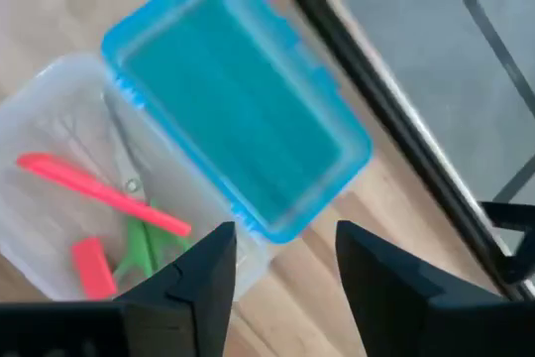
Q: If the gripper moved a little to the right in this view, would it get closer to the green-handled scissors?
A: no
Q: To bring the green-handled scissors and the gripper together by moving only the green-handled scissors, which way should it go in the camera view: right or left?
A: right
